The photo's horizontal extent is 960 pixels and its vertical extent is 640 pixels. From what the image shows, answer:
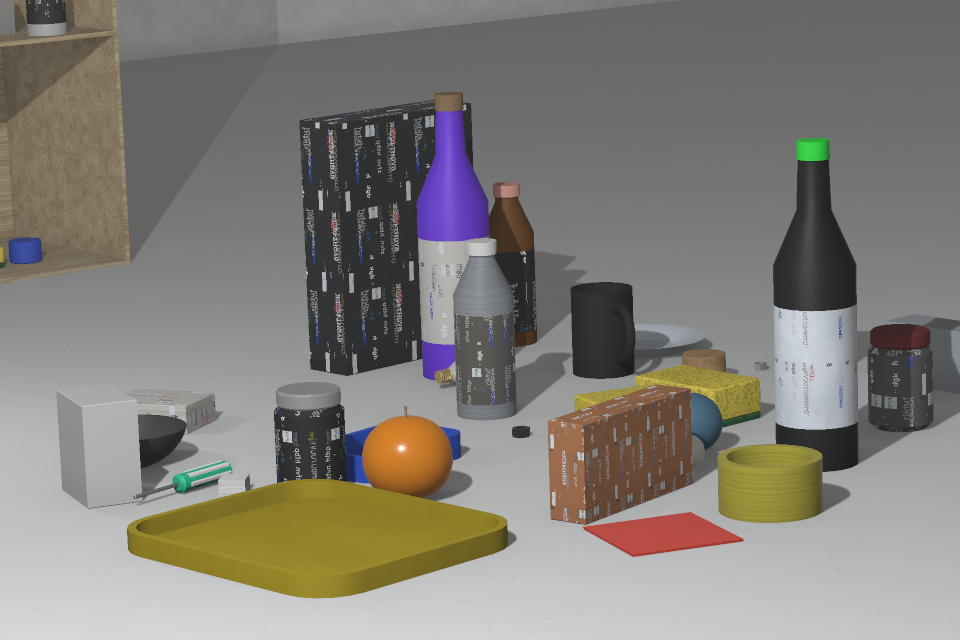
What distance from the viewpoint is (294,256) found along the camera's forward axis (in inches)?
161.82

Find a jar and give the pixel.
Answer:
[900,378]

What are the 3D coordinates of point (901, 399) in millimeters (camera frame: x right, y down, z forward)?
(403, 76, 2998)

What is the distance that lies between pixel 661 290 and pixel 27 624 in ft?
4.803

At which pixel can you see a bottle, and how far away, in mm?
[515,257], 3458 mm

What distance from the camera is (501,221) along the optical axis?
3.457 m

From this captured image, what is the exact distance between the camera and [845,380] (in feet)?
9.375

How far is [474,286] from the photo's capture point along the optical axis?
10.179 feet

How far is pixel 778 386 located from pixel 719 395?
17.4cm

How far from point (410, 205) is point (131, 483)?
26.11 inches

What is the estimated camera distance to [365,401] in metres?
3.226

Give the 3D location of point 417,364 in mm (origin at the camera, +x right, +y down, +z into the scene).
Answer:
(-68, 48, 3401)

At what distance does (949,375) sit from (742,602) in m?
0.781

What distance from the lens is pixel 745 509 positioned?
269.9 centimetres

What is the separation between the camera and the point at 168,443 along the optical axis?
2952 mm

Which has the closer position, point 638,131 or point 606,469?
point 606,469

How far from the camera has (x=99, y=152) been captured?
13.477ft

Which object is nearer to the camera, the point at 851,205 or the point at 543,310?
the point at 543,310

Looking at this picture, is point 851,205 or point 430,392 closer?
point 430,392
